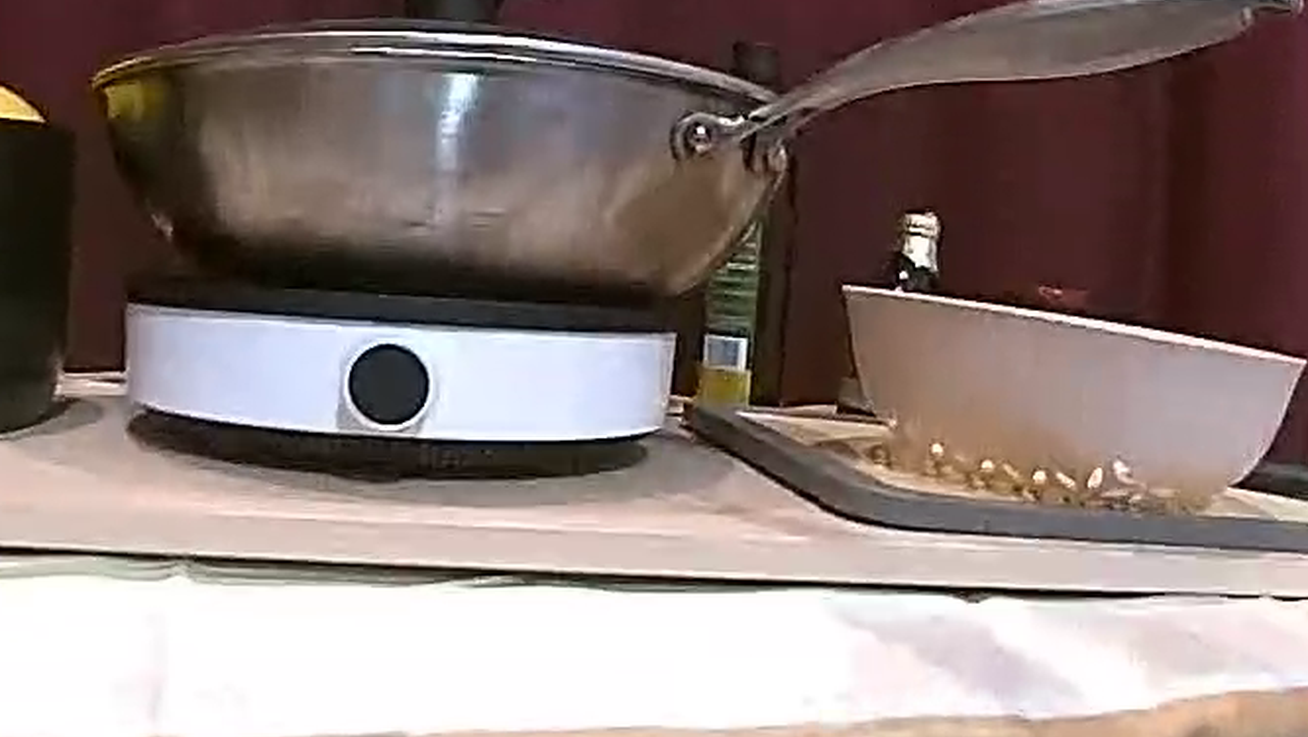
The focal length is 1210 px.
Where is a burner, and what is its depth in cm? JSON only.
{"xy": [391, 386], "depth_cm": 43.2}
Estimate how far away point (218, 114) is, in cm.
43.7
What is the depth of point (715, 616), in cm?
40.4
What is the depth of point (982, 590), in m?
0.44
